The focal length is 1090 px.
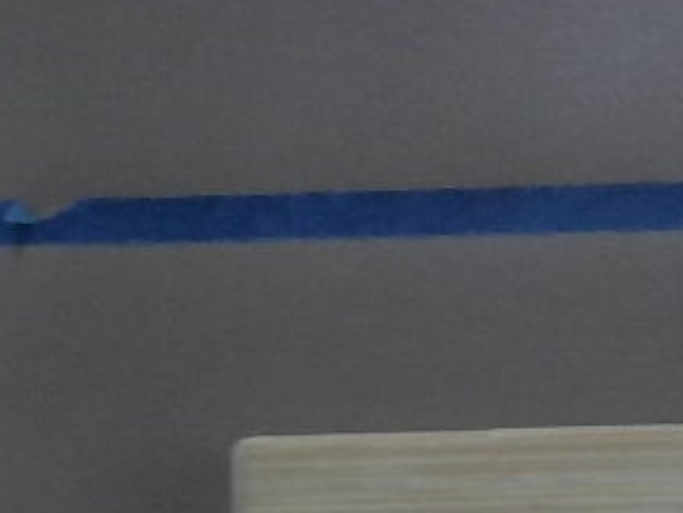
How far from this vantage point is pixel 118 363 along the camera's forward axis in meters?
0.235

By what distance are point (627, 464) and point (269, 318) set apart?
8.0 cm

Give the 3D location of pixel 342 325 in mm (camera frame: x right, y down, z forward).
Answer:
(0, 14, 227)

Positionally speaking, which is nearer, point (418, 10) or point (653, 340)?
point (653, 340)

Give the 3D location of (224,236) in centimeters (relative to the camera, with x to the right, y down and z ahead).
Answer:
(-2.4, -0.4, 23.5)

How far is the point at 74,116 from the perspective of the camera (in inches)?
9.67

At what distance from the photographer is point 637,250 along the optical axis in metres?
0.218

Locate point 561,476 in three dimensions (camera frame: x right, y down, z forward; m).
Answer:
(0.041, 0.041, 0.198)

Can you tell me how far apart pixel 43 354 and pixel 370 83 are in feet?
0.295

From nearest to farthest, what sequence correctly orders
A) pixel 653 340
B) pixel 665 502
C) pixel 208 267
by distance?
pixel 665 502, pixel 653 340, pixel 208 267

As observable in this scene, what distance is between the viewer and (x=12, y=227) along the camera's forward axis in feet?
0.802

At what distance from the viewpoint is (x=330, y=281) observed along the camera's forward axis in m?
0.229

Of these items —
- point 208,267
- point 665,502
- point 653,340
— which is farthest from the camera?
point 208,267

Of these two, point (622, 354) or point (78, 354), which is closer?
point (622, 354)

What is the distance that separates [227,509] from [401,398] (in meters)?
0.043

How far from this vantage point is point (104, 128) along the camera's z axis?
0.800ft

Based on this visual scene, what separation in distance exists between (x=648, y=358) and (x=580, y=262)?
0.024m

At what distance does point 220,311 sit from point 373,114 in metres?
0.053

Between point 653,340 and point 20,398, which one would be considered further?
point 20,398

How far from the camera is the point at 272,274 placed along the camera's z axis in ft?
0.760

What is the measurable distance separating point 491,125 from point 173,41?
0.071 meters

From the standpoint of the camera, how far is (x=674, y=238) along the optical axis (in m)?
0.217

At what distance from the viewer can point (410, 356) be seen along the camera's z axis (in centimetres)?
22.3
